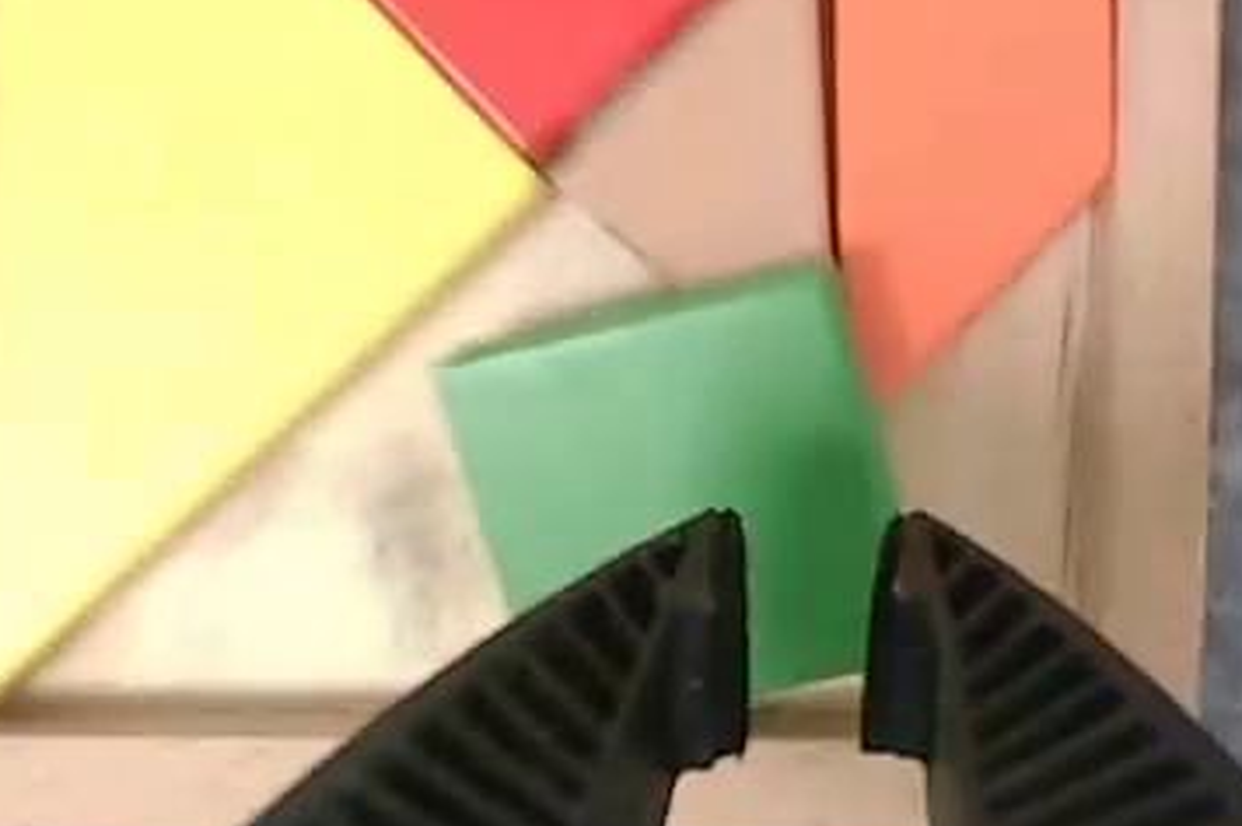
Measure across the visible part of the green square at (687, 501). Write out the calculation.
Real size ≈ 3.7 cm
Edges: (490, 557), (881, 447)
Size in the image = √((881 - 490)² + (557 - 447)²) = 406 px
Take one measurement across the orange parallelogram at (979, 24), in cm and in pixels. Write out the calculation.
Real size ≈ 2.7 cm
Edges: (830, 24), (1114, 24)
Size in the image = 1114 - 830 = 284 px
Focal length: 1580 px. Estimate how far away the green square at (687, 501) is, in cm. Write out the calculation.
Distance from the camera = focal length · real size / size in the image = 1580 · 3.7 / 406 = 14.4 cm
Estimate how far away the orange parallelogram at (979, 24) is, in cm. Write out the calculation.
Distance from the camera = focal length · real size / size in the image = 1580 · 2.7 / 284 = 15.0 cm
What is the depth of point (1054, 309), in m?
0.155
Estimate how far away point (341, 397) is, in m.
0.152
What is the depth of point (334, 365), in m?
0.150
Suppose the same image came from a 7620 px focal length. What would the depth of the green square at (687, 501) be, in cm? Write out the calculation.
Distance from the camera = focal length · real size / size in the image = 7620 · 3.7 / 406 = 69.4 cm
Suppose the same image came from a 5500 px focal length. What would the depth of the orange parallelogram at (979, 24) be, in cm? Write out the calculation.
Distance from the camera = focal length · real size / size in the image = 5500 · 2.7 / 284 = 52.3 cm
